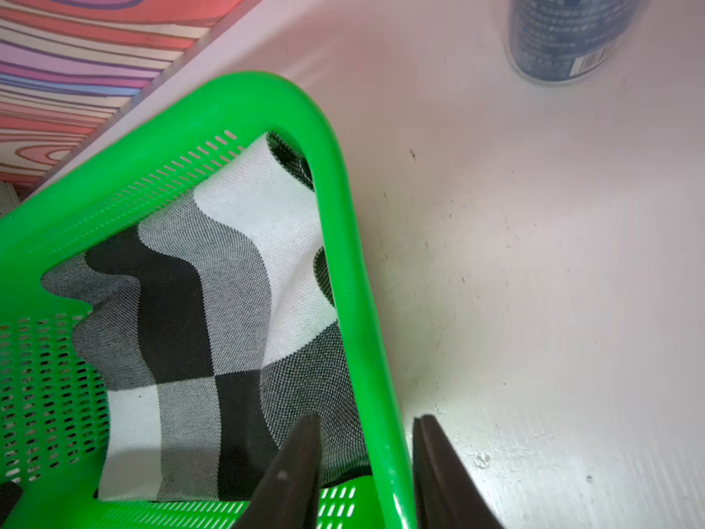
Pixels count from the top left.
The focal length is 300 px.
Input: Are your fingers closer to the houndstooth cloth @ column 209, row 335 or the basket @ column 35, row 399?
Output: The houndstooth cloth.
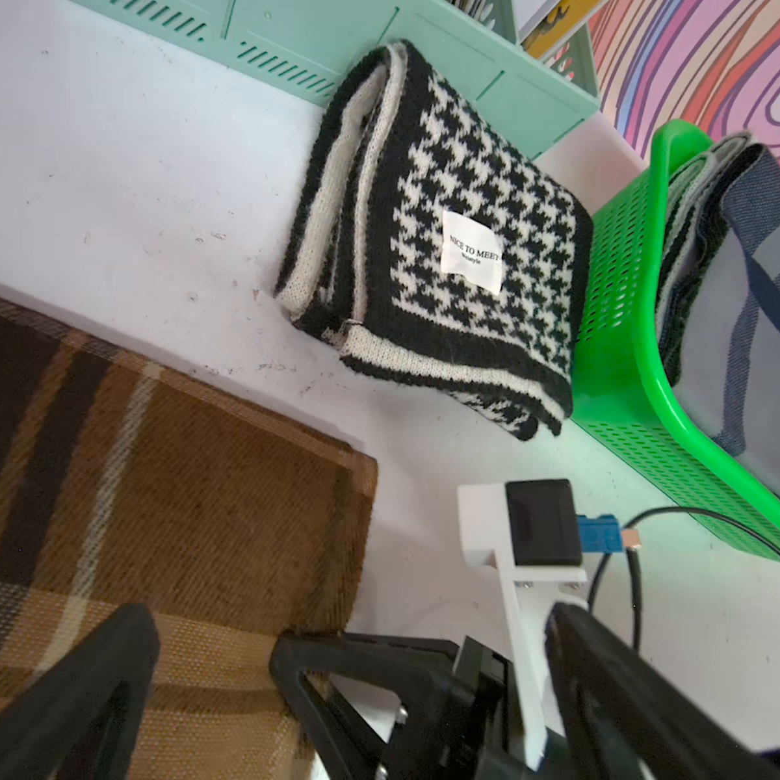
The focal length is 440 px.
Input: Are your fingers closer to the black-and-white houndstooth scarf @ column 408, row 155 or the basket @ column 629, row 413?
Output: The black-and-white houndstooth scarf.
